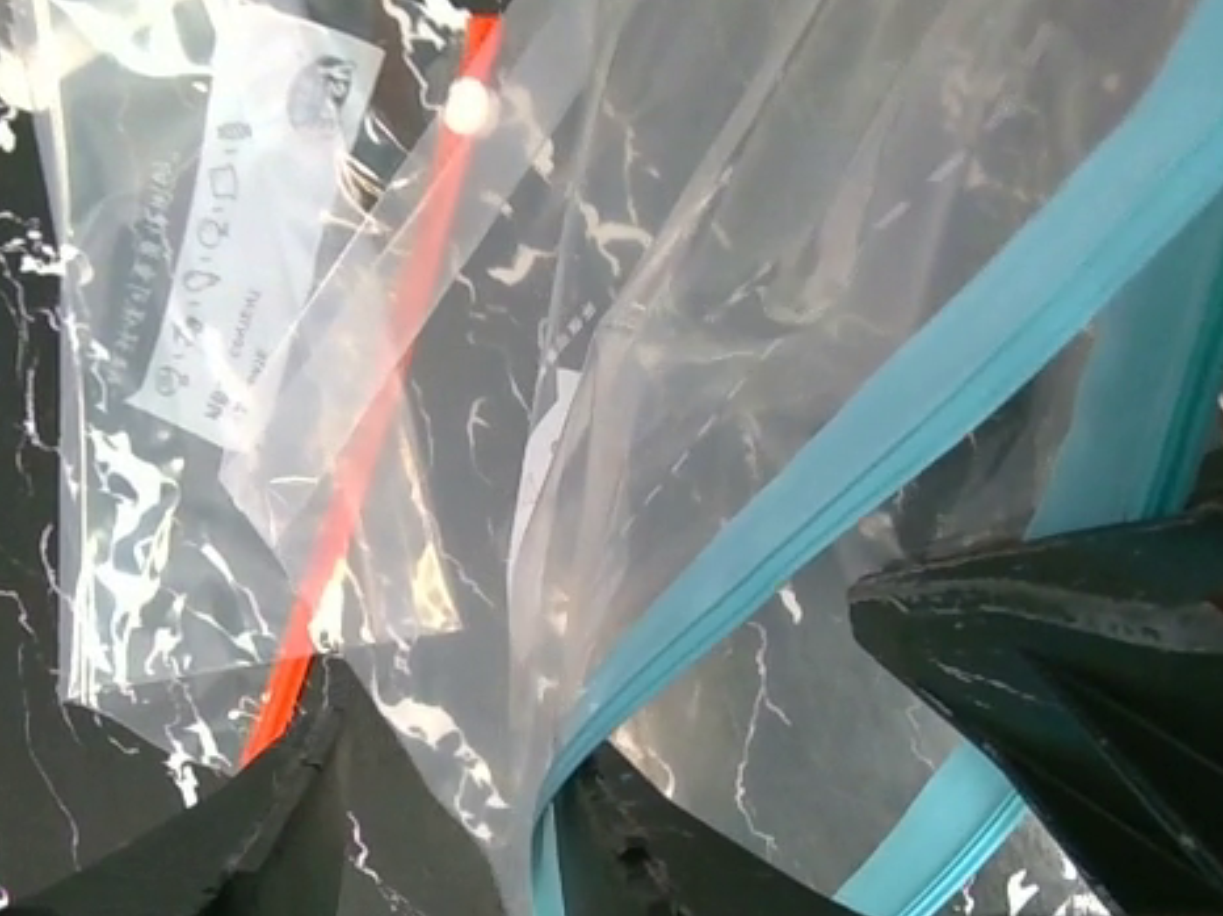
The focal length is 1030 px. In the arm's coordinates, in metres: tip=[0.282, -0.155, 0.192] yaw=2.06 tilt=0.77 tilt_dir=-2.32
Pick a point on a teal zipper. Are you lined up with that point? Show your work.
Teal zipper: at (883, 437)
Where the gripper would land if lowered straight down: (628, 591)
Offset right in the image ≈ 0.053 m
Offset up in the image ≈ 0.044 m
Image right, in the arm's axes = (cos(yaw), sin(yaw)) = (cos(2.06), sin(2.06)) = (-0.470, 0.883)
Image up, in the arm's axes = (-sin(yaw), cos(yaw)) = (-0.883, -0.470)
Move = offset right × image right + offset up × image up = 0.053 × (-0.470, 0.883) + 0.044 × (-0.883, -0.470) = (-0.064, 0.026) m
New position = tip + move = (0.282, -0.155) + (-0.064, 0.026) = (0.218, -0.129) m
Length of the move = √((-0.064)² + 0.026²) = 0.069 m
Lined up (within 0.02 m)? 0.069 ≥ 0.02, so no
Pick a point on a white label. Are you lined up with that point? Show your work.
White label: at (292, 77)
Where the gripper would land if lowered straight down: (628, 591)
Offset right in the image ≈ -0.111 m
Offset up in the image ≈ 0.159 m
Image right, in the arm's axes = (cos(yaw), sin(yaw)) = (cos(2.06), sin(2.06)) = (-0.470, 0.883)
Image up, in the arm's axes = (-sin(yaw), cos(yaw)) = (-0.883, -0.470)
Move = offset right × image right + offset up × image up = -0.111 × (-0.470, 0.883) + 0.159 × (-0.883, -0.470) = (-0.088, -0.173) m
New position = tip + move = (0.282, -0.155) + (-0.088, -0.173) = (0.194, -0.328) m
Length of the move = √((-0.088)² + (-0.173)²) = 0.194 m
Lined up (within 0.02 m)? 0.194 ≥ 0.02, so no
